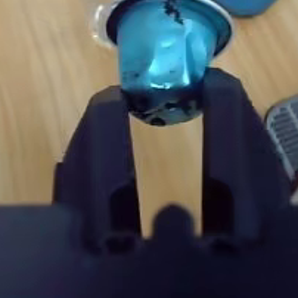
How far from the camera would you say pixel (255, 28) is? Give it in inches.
roughly 19.1 inches

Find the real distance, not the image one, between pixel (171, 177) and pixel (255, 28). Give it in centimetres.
roughly 20.1 centimetres

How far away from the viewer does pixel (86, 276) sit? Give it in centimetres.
roughly 5.5 centimetres

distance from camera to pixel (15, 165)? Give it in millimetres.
roughly 436 millimetres

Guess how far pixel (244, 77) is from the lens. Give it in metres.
roughly 0.460 metres

